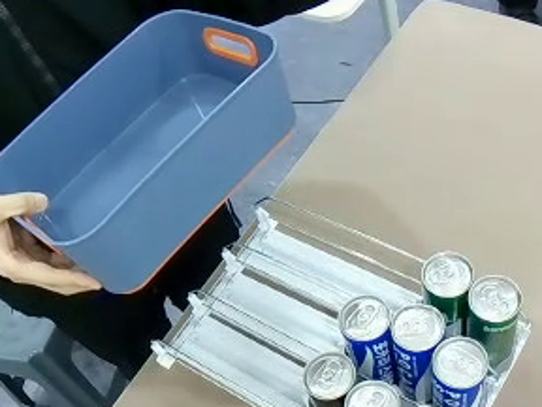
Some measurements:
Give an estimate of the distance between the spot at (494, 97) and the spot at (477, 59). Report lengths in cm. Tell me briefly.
8.9 cm or so.
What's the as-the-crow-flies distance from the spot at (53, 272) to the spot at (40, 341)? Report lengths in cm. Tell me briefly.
~95.6 cm
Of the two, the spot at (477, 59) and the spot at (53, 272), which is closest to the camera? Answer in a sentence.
The spot at (53, 272) is in front.
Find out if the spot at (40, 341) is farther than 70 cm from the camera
Yep
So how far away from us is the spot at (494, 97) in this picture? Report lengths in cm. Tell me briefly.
Depth: 96.4 cm.
